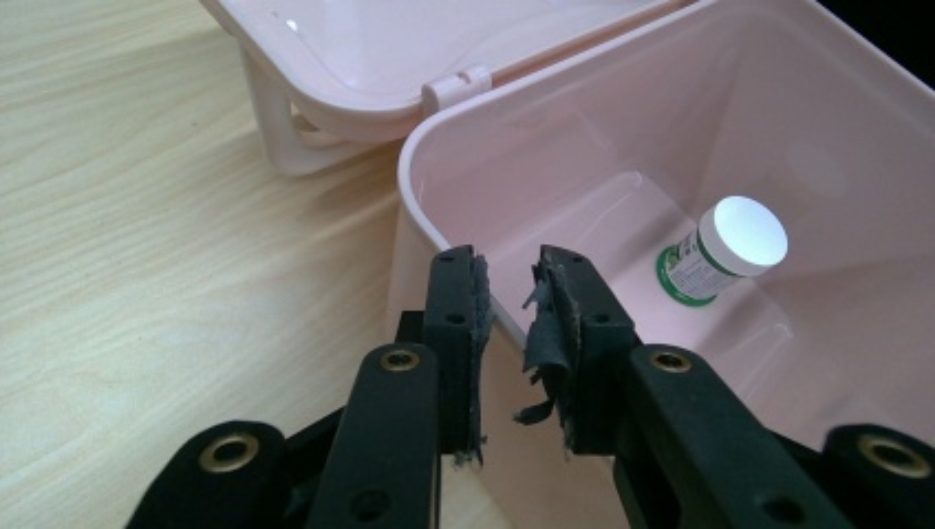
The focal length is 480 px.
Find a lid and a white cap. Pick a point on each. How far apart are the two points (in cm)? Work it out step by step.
Lid: pixel (356, 51), depth ≈ 18.3 cm
White cap: pixel (742, 232), depth ≈ 23.3 cm
Gap in the image plane ≈ 18.9 cm
Depth gap = 23.3 - 18.3 = 5.0 cm
Total distance = √(gap in the image plane² + depth gap²) = √(18.9² + 5.0²) = 19.6 cm
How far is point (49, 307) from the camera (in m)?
0.20
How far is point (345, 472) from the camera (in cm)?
5.2
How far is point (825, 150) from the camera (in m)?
0.23
